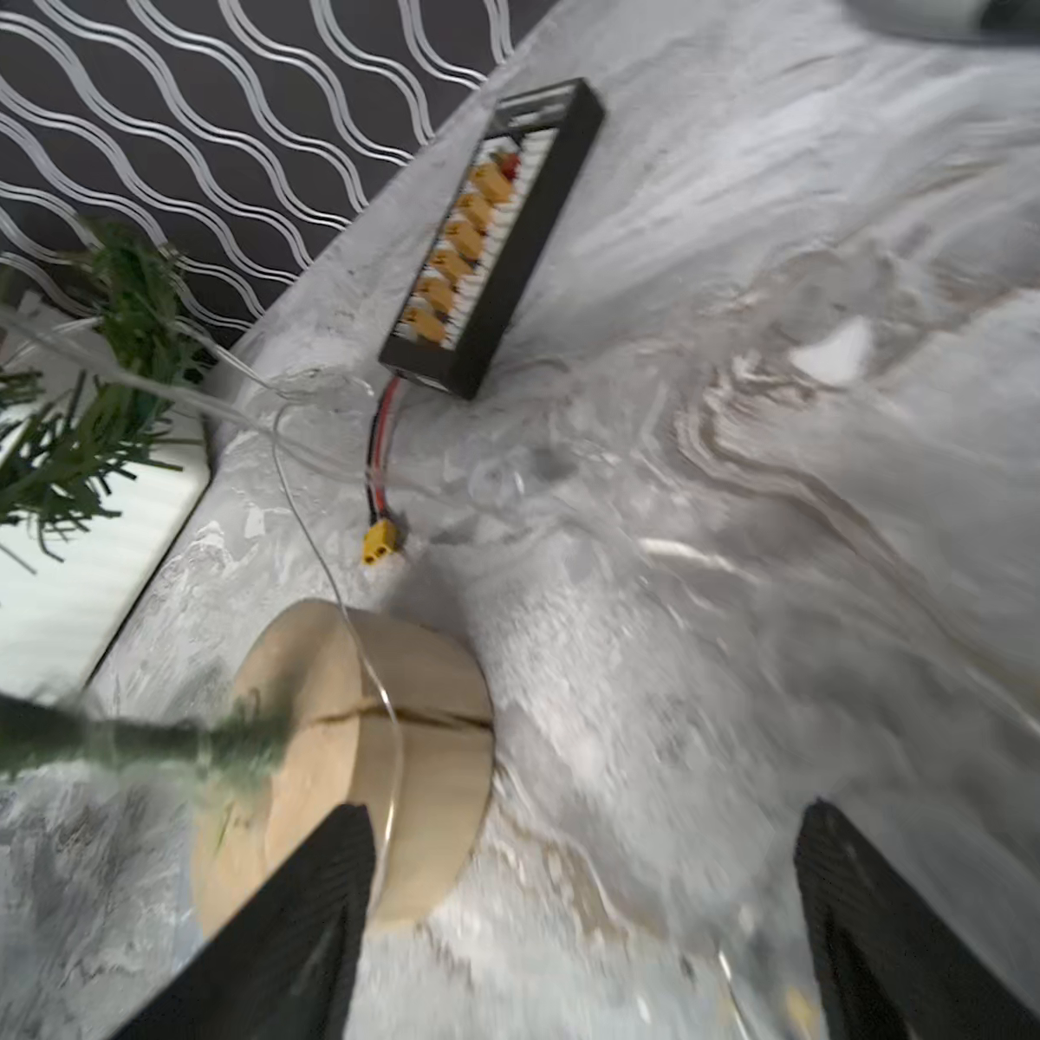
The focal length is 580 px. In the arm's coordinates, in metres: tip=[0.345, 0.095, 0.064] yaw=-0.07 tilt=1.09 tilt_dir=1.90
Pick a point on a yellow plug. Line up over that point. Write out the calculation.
Yellow plug: pixel (385, 536)
Where the gripper would land: (739, 844)
Error right in the image ≈ -0.149 m
Error up in the image ≈ 0.111 m
Image right, in the arm's axes = (cos(yaw), sin(yaw)) = (cos(-0.07), sin(-0.07)) = (0.998, -0.070)
Image up, in the arm's axes = (-sin(yaw), cos(yaw)) = (0.070, 0.998)
Move = error right × image right + error up × image up = -0.149 × (0.998, -0.070) + 0.111 × (0.070, 0.998) = (-0.141, 0.121) m
Goal = tip + move = (0.345, 0.095) + (-0.141, 0.121) = (0.204, 0.216) m
Distance to move = √((-0.141)² + 0.121²) = 0.186 m
Lined up to begin with (within 0.02 m)? 0.186 ≥ 0.02, so no
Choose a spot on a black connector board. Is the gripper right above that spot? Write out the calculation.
Black connector board: pixel (541, 132)
Where the gripper would land: (739, 844)
Error right in the image ≈ -0.053 m
Error up in the image ≈ 0.271 m
Image right, in the arm's axes = (cos(yaw), sin(yaw)) = (cos(-0.07), sin(-0.07)) = (0.998, -0.070)
Image up, in the arm's axes = (-sin(yaw), cos(yaw)) = (0.070, 0.998)
Move = error right × image right + error up × image up = -0.053 × (0.998, -0.070) + 0.271 × (0.070, 0.998) = (-0.034, 0.274) m
Goal = tip + move = (0.345, 0.095) + (-0.034, 0.274) = (0.311, 0.369) m
Distance to move = √((-0.034)² + 0.274²) = 0.276 m
Lined up (within 0.02 m)? 0.276 ≥ 0.02, so no
